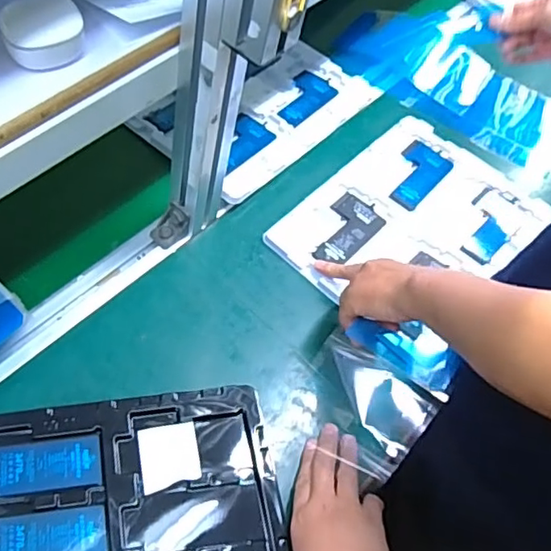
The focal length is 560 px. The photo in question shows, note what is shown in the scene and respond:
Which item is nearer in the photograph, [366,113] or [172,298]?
[172,298]

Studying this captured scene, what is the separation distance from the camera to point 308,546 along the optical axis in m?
0.433

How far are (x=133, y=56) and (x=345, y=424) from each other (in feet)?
1.221

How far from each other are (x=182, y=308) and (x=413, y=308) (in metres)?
0.233

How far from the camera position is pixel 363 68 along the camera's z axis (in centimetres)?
81.3

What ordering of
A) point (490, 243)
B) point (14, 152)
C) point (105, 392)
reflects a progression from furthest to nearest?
point (490, 243) → point (105, 392) → point (14, 152)

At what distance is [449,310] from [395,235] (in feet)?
0.912

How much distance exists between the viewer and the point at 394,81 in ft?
2.696

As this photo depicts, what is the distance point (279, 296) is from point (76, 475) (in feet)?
0.898

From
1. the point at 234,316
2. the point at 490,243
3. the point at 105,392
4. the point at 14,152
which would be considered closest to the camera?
the point at 14,152

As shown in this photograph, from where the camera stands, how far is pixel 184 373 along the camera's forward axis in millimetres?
536

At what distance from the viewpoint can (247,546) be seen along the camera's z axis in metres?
0.453

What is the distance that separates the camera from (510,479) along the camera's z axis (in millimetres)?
472

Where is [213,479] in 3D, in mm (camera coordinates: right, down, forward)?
(-58, 179, 475)

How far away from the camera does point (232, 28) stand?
15.82 inches

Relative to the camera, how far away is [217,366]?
546 mm

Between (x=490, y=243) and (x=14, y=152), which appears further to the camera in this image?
(x=490, y=243)

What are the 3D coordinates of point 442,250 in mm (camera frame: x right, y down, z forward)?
(178, -24, 675)

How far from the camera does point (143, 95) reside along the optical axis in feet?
1.509

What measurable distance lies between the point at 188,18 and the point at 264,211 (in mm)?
270

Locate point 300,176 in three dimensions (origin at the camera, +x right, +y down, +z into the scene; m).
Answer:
(0.021, -0.116, 0.692)

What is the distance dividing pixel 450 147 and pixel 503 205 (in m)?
0.099

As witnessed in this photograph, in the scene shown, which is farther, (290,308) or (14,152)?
(290,308)
